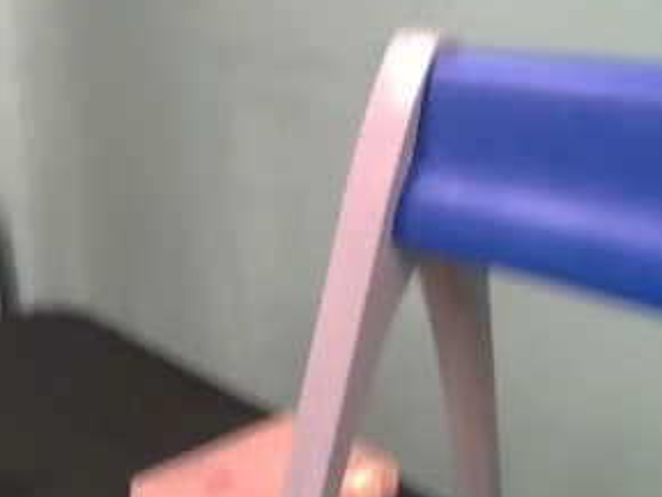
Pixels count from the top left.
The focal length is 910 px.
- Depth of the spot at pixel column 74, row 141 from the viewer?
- About 137.0 cm.
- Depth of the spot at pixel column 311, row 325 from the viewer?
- About 103.3 cm.
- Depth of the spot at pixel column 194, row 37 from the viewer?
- About 108.3 cm.
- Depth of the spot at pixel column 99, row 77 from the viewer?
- About 127.0 cm.
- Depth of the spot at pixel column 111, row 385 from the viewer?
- About 67.3 cm.
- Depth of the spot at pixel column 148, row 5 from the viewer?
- About 114.1 cm.
